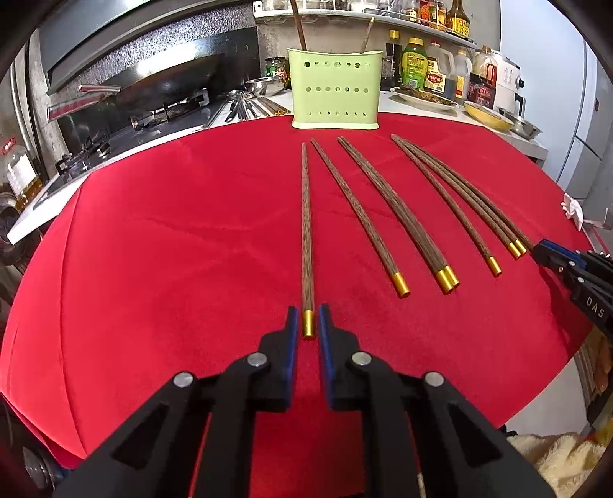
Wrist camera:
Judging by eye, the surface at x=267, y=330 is 12.8 cm from the camera.
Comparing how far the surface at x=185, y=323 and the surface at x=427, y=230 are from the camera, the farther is the surface at x=427, y=230.
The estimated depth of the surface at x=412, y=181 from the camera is 22.3 cm.
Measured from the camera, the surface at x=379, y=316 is 13.0 cm away.
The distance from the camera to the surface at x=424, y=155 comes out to 25.9 cm.
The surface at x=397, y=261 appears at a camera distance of 15.6 cm.
